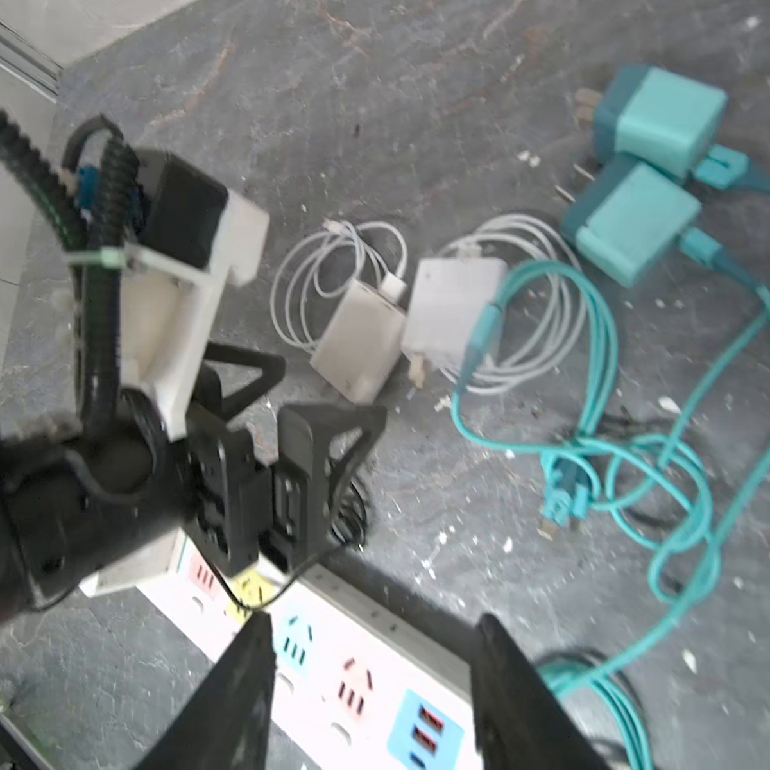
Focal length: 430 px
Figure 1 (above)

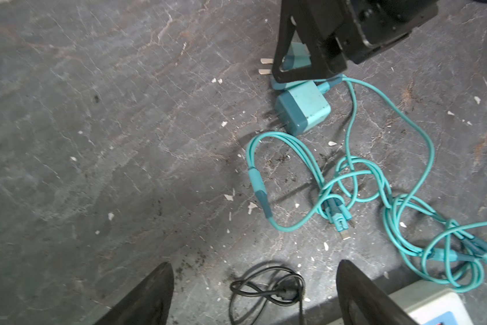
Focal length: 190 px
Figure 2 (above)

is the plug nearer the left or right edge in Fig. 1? Right
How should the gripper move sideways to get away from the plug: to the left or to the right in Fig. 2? Left
